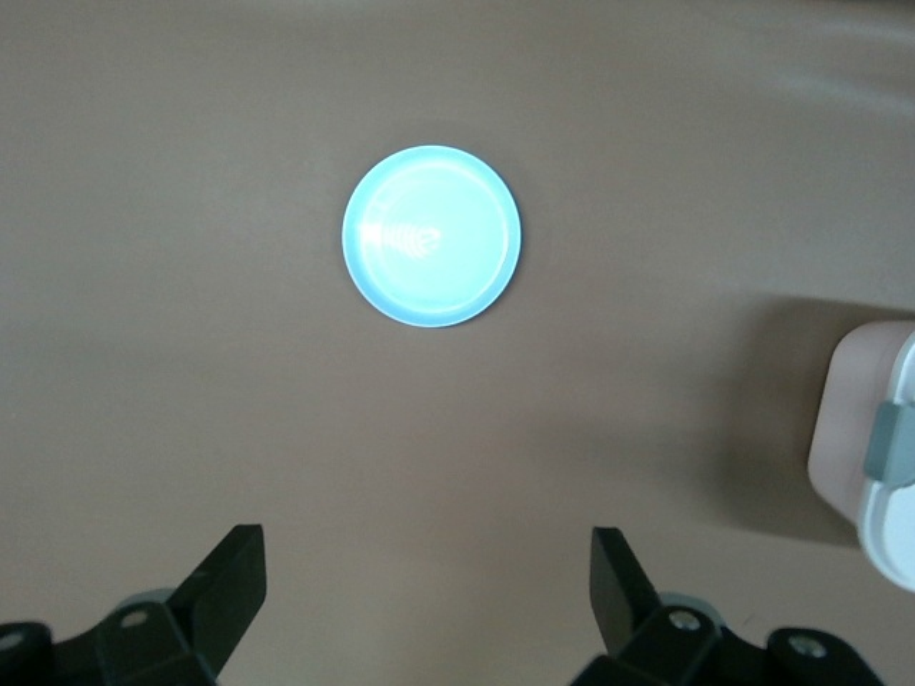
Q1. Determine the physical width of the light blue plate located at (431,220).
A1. Roughly 183 mm

